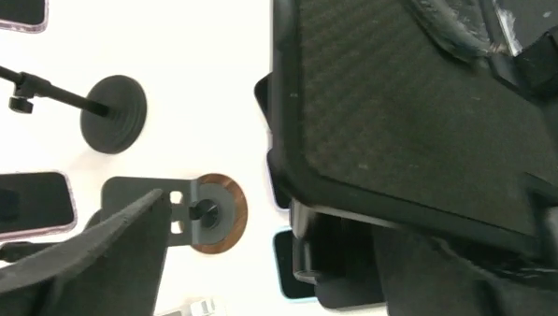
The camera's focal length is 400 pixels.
camera depth of pixel 281,111: 6.9 cm.
real distance pixel 42,141 to pixel 281,111: 66.8 cm.
proximity winner pixel 5,178 vs pixel 374,262: Pixel 374,262.
pixel 42,141 depth estimate: 62.5 cm.
spatial distance pixel 374,262 to pixel 156,143: 43.3 cm.
pixel 156,143 or pixel 349,79 farther away: Pixel 156,143.
range to pixel 304,132: 6.7 cm.
